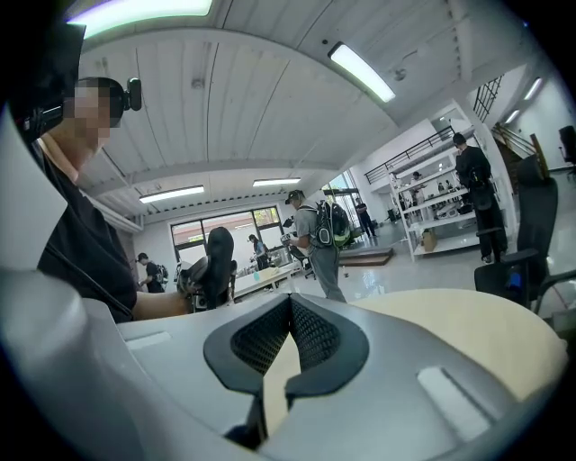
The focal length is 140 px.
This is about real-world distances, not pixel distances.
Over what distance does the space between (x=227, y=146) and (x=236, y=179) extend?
115.6 centimetres

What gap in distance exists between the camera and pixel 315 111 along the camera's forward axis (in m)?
1.694

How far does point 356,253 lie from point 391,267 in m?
1.337

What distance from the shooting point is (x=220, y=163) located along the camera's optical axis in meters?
2.202

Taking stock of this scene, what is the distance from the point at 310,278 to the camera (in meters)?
3.598

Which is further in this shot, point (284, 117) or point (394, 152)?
point (394, 152)

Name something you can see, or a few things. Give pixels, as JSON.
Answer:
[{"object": "tabletop", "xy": [469, 324]}]

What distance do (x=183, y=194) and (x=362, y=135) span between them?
390.5cm

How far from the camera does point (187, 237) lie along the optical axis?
3.539m

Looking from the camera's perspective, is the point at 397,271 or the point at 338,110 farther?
the point at 397,271

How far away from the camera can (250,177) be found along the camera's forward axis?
3.187 metres

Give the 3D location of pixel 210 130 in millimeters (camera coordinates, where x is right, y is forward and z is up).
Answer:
(-1096, 1481, 1347)

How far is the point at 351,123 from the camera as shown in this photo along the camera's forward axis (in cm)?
210.3

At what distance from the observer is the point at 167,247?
308.0 cm

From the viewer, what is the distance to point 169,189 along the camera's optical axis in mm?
2291

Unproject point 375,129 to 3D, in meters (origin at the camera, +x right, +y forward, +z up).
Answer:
(1.914, 2.324, 2.185)

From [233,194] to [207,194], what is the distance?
0.747 meters

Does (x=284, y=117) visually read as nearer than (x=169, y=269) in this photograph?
Yes
